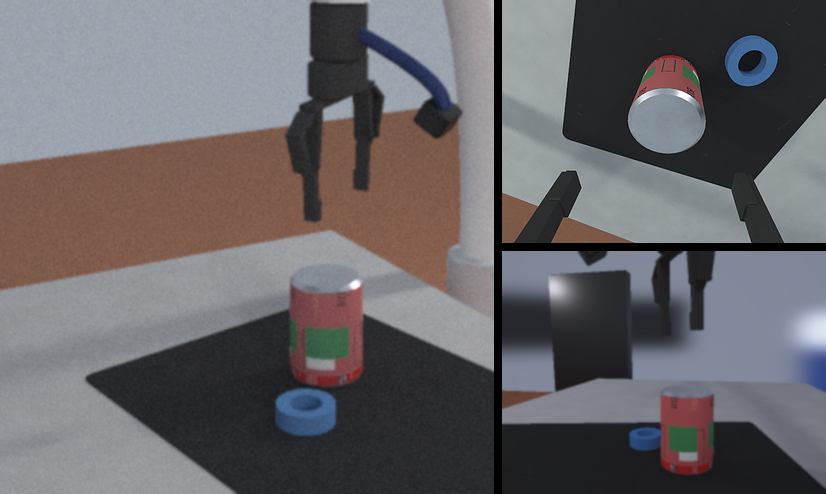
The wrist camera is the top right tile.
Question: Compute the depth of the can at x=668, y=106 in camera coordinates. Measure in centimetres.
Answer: Approx. 18.8 cm.

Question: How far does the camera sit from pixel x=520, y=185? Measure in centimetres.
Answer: Approx. 43.9 cm.

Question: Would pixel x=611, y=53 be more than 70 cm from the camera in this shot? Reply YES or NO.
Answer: NO.

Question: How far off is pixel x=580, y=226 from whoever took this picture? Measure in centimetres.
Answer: Approx. 207.1 cm.

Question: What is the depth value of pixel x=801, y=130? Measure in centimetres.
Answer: Approx. 32.1 cm.

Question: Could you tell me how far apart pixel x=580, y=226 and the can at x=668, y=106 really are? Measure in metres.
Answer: Approx. 2.295 m.

